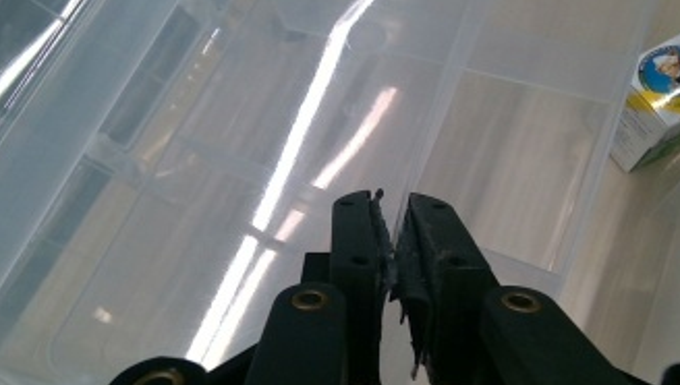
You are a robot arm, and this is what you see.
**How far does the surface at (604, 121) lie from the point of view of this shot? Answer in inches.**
12.0

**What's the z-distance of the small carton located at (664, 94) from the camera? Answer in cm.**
23.5

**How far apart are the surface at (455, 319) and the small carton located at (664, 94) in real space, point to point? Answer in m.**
0.231

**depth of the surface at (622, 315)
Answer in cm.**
26.0

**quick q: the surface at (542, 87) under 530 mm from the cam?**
Yes.

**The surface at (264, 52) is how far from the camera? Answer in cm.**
37.0

